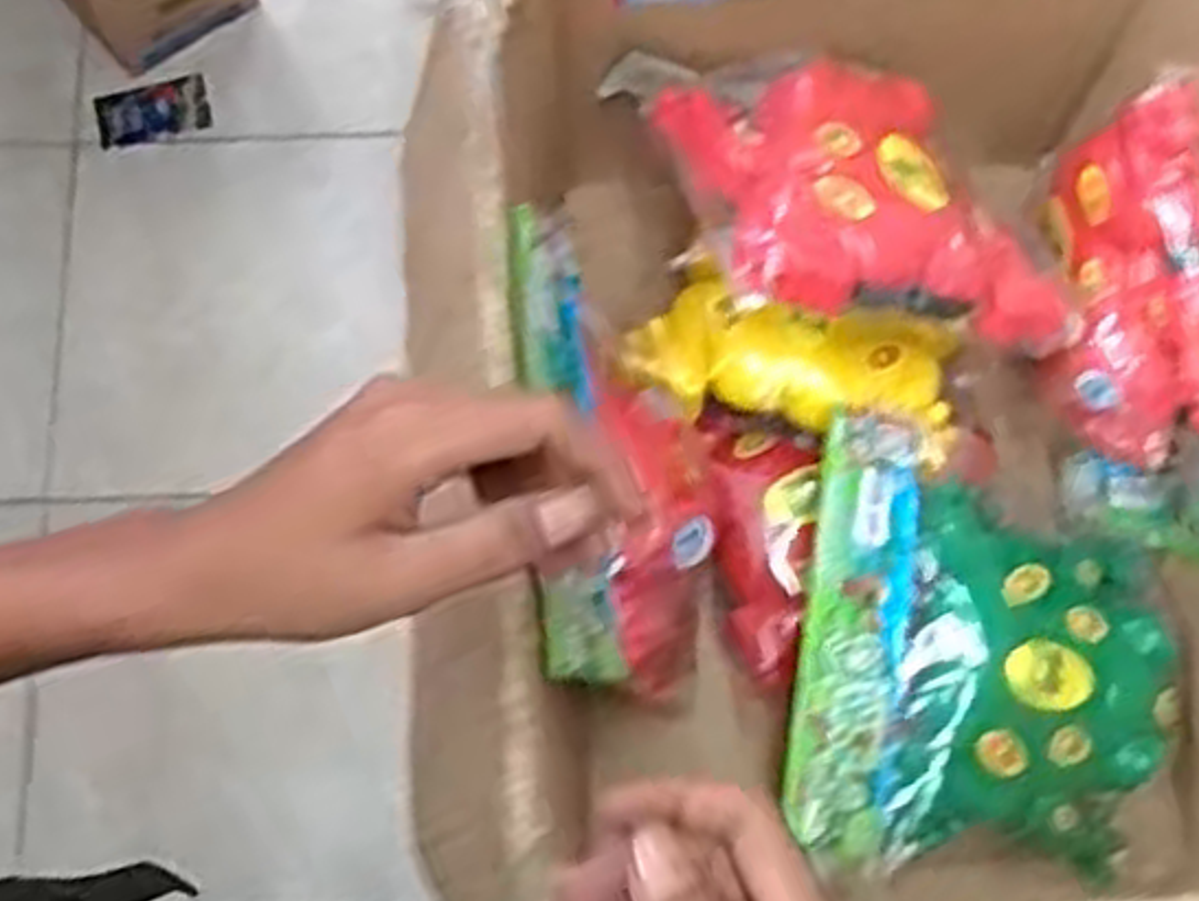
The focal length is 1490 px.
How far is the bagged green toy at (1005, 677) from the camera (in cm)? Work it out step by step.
Edges: (872, 413), (872, 876)
Real size: about 20.6 cm
Size in pixels = 876 - 413 = 463 px
Distance from the camera = focal length * real size / size in pixels = 1490 * 20.6 / 463 = 66.3 cm
